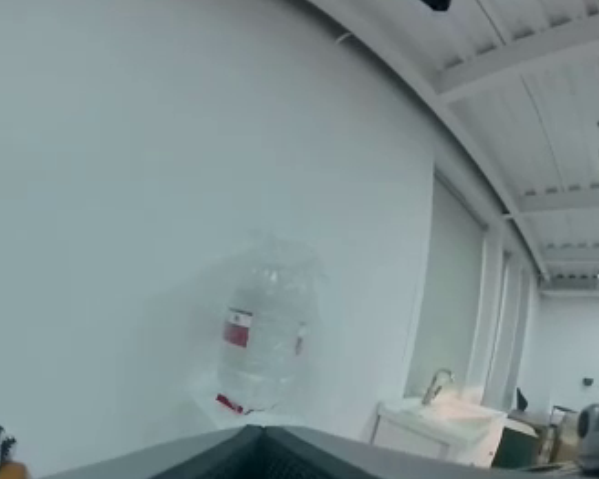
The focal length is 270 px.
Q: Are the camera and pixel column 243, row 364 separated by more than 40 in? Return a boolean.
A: False
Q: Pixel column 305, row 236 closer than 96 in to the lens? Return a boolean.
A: True
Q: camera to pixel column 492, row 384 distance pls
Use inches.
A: The camera is 109.8 in from pixel column 492, row 384.
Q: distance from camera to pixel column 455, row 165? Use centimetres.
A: Approximately 225.7 cm.
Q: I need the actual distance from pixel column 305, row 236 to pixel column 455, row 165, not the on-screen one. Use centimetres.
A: Close to 182.3 cm.
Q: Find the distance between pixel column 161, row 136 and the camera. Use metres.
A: 0.860 m.
